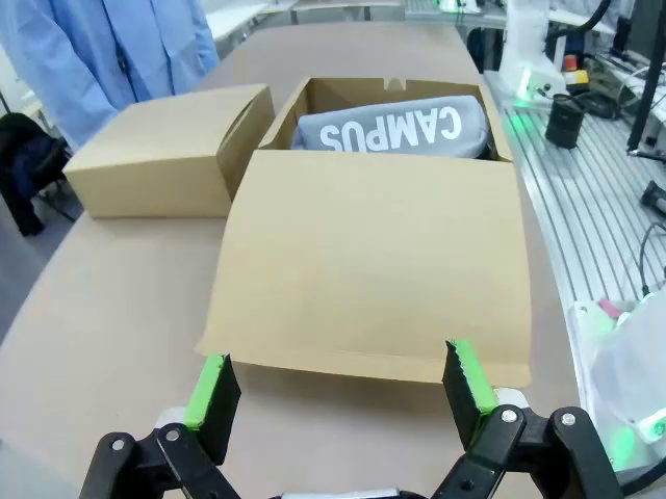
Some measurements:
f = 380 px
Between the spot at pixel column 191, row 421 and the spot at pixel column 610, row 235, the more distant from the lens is the spot at pixel column 610, row 235.
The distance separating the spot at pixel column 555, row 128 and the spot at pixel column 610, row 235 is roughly 11.7 in.
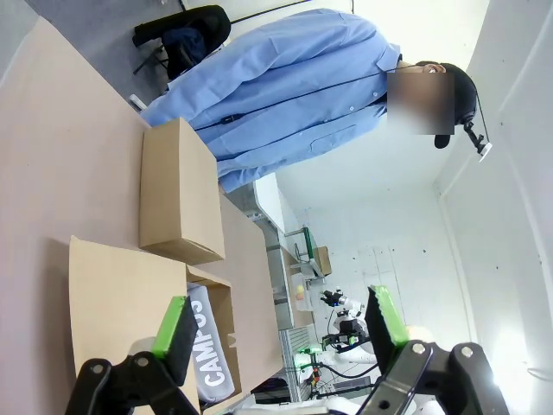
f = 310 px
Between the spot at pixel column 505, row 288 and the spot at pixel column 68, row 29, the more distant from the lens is the spot at pixel column 505, row 288.
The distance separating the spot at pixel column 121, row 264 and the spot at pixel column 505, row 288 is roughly 136.9 in.
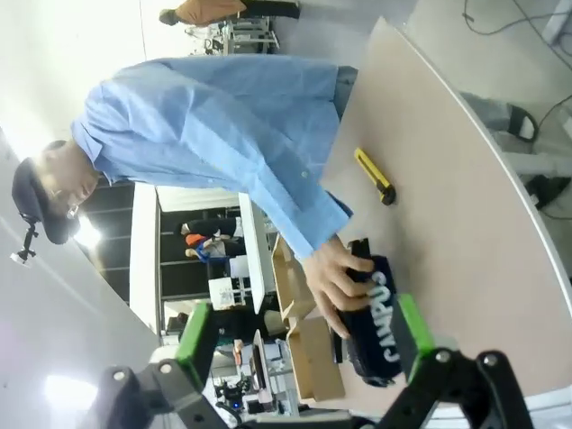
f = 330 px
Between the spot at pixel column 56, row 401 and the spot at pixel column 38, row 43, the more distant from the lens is the spot at pixel column 38, row 43.
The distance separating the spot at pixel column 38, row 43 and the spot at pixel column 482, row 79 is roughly 191.5 in.
